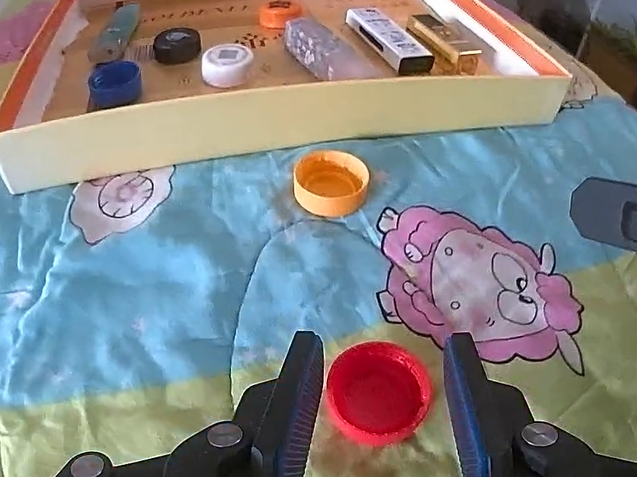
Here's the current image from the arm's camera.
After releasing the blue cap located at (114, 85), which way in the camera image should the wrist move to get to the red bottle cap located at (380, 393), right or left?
right
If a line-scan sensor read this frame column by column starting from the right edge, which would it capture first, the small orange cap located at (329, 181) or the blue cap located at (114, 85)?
the small orange cap
